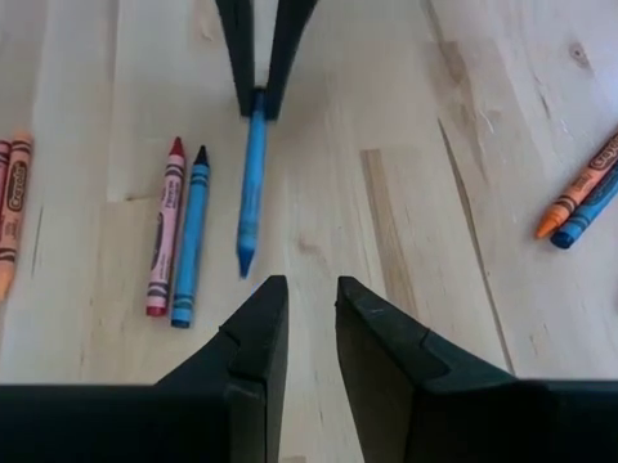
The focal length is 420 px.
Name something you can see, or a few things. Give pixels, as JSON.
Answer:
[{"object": "held crayon", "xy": [250, 193]}]

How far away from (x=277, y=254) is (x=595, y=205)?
0.146m

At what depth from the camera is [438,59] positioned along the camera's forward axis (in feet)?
0.775

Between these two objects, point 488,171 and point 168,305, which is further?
point 488,171

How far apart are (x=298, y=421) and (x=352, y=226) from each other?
89 millimetres

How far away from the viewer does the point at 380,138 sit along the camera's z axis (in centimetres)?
21.8

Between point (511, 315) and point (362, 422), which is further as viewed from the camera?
point (511, 315)

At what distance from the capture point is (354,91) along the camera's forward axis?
0.749 feet

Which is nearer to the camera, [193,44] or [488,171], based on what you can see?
[488,171]

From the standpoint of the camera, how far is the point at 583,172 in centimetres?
20.5

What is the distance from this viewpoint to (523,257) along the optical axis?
196 mm

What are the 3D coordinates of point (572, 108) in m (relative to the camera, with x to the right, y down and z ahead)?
(0.135, -0.064, 0.224)

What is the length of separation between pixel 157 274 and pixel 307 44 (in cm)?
15.5

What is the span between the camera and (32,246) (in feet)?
0.645

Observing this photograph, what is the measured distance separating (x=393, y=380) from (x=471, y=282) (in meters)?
0.134

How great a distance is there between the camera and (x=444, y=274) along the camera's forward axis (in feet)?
0.633

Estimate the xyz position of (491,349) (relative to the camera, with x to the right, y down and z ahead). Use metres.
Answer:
(0.076, 0.050, 0.182)

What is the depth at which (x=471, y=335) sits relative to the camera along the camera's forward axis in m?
0.184
